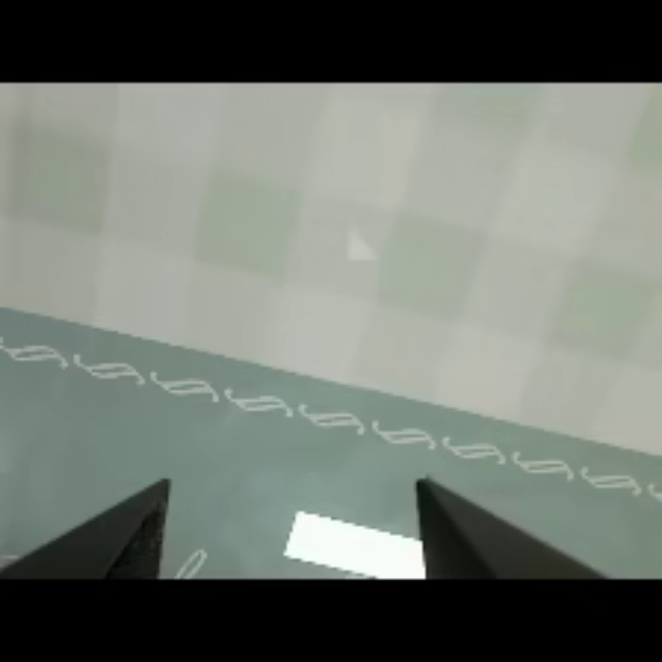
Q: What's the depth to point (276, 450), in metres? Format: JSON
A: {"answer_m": 0.337}
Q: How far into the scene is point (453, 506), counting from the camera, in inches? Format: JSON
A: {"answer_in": 6.8}
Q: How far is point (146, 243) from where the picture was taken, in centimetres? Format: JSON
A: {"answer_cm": 29.6}
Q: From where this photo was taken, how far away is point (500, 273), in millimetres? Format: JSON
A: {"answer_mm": 301}
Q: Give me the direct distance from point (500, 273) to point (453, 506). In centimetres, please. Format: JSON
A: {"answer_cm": 15.9}
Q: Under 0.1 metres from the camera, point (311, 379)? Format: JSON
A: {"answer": false}
